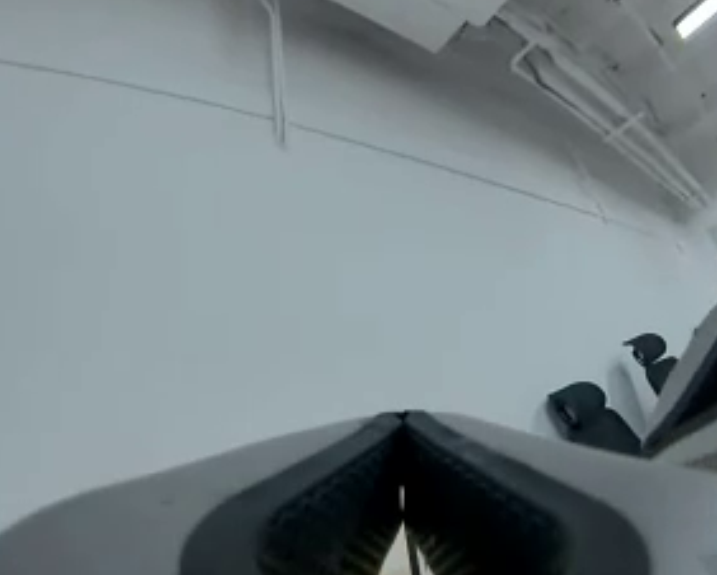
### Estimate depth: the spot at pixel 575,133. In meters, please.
2.995 meters.

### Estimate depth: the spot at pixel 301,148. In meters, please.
1.233 meters.

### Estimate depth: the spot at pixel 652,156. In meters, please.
2.892 meters.

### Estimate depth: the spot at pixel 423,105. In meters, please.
1.771 meters.

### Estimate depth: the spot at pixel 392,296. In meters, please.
1.201 meters.

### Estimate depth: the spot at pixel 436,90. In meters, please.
1.909 meters.

